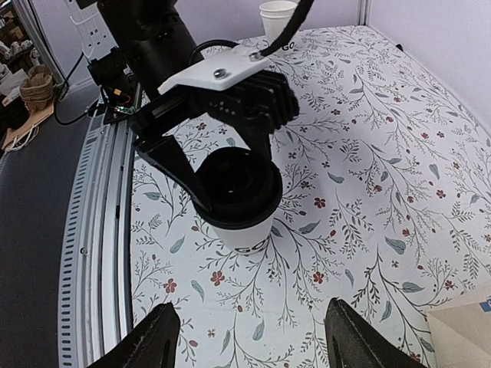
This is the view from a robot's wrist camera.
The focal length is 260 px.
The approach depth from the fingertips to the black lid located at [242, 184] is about 15.2cm.
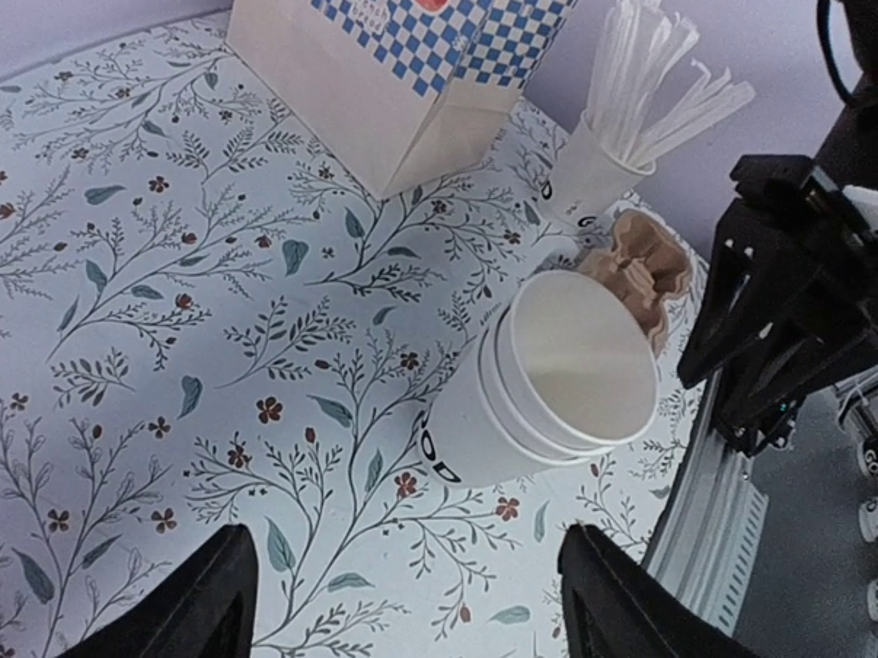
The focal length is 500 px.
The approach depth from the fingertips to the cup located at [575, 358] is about 15.5cm.
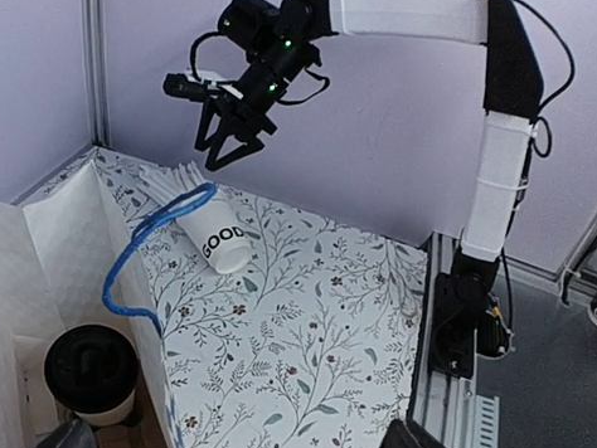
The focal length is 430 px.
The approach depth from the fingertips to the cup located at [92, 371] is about 19.9cm.
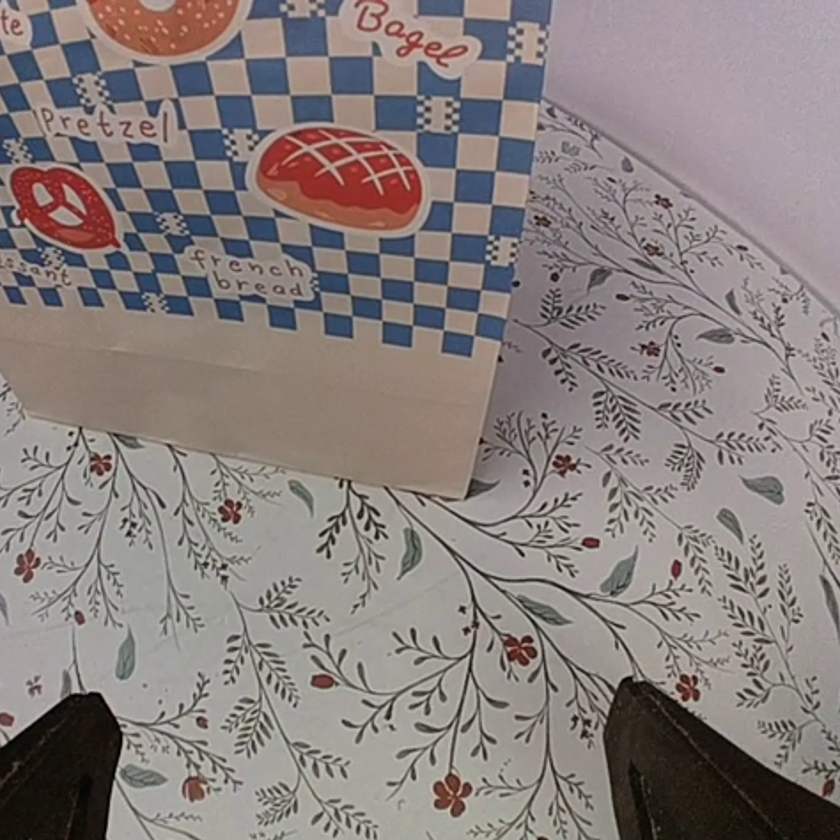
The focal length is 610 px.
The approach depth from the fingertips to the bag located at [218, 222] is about 14.7cm.
